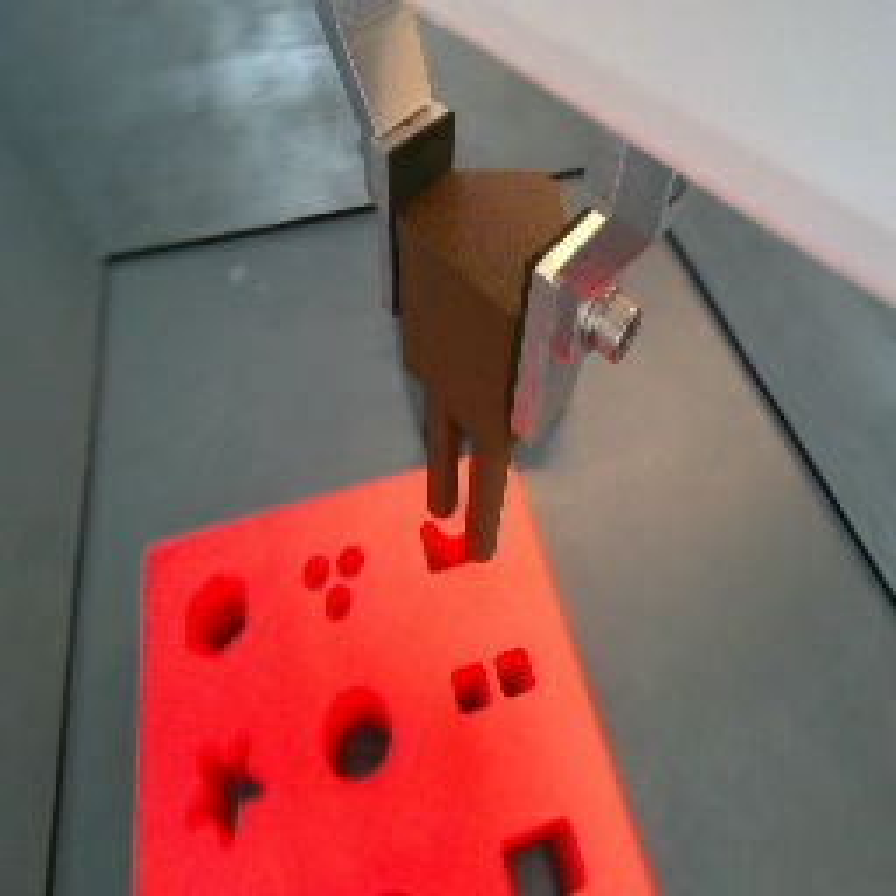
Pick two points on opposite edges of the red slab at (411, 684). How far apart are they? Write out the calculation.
Real span ≈ 23.5 cm
Edges: (141, 684), (582, 684)
Apparent span = 582 - 141 = 441 px
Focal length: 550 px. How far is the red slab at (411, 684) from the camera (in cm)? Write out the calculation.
Depth = focal length × real span / apparent span = 550 × 23.5 / 441 = 29.3 cm
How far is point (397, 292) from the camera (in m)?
0.15
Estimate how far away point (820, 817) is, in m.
0.32
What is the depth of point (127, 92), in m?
0.48
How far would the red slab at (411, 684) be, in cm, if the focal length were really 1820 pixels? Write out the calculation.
Depth = focal length × real span / apparent span = 1820 × 23.5 / 441 = 97.0 cm
